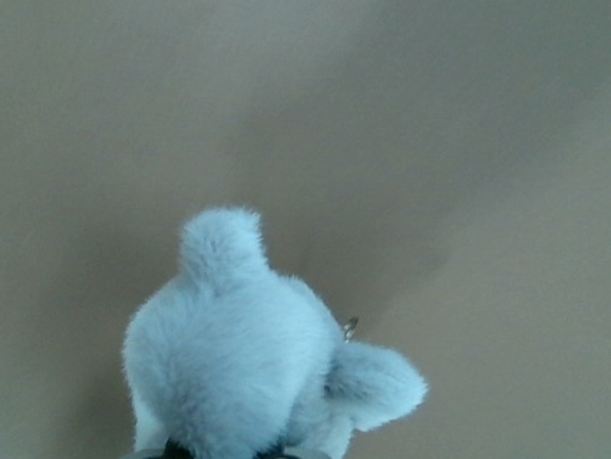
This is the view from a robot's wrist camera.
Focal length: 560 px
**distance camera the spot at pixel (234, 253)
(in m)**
0.145

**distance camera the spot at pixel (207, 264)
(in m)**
0.144

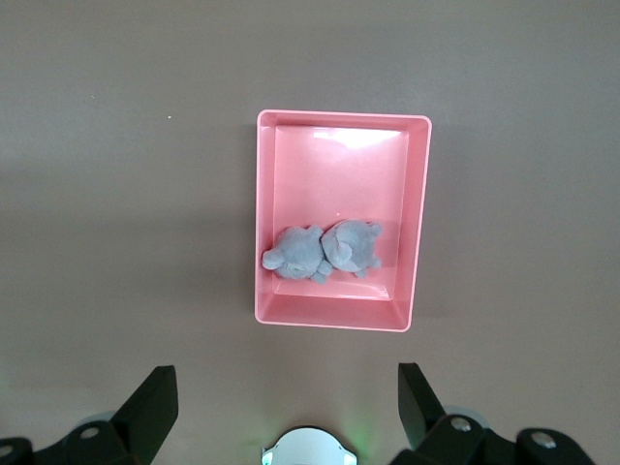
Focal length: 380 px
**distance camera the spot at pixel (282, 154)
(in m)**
0.625

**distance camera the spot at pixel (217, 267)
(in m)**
0.670

